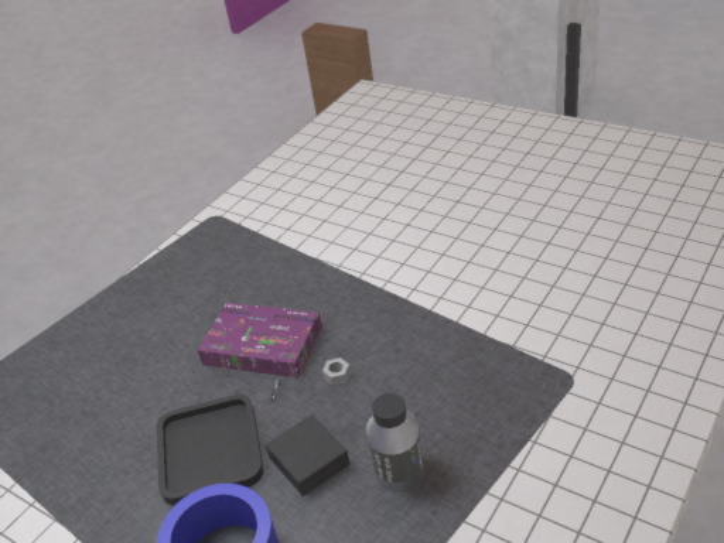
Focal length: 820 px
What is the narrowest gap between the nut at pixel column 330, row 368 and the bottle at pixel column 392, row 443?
4.3 inches
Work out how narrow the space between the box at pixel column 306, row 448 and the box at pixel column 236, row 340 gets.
3.0 inches
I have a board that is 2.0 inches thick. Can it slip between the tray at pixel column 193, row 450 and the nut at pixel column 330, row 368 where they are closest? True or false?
True
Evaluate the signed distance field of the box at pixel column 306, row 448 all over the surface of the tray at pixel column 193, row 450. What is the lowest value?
0.3 inches
